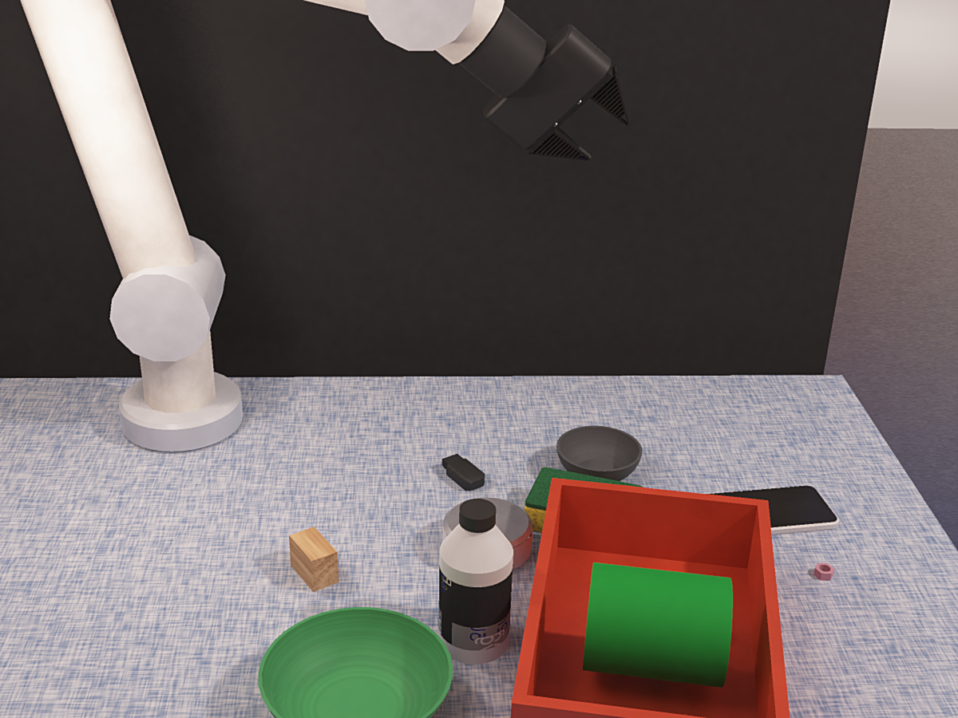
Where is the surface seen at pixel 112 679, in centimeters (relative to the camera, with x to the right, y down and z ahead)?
(-30.2, 26.3, 100.3)

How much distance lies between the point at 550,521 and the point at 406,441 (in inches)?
11.67

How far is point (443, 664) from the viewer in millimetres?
978

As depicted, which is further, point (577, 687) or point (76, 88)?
point (76, 88)

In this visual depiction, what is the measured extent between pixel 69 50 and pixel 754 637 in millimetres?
813

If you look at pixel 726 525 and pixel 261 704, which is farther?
pixel 726 525

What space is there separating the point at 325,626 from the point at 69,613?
238mm

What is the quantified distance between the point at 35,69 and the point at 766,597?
0.967 meters

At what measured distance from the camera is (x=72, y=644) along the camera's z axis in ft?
3.408

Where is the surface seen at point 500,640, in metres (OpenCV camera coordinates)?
(0.019, 0.238, 1.030)

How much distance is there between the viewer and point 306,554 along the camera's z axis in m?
1.099

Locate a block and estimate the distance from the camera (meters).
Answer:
(314, 558), 1.094 meters

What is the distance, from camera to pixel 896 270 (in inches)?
164.43

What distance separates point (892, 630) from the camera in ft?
3.547

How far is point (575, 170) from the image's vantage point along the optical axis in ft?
4.765

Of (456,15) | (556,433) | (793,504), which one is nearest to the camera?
(456,15)

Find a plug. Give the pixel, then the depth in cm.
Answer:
[463, 472], 126.0 cm

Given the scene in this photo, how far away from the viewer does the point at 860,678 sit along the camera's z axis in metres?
1.026

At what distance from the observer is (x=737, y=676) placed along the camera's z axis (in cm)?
102.0
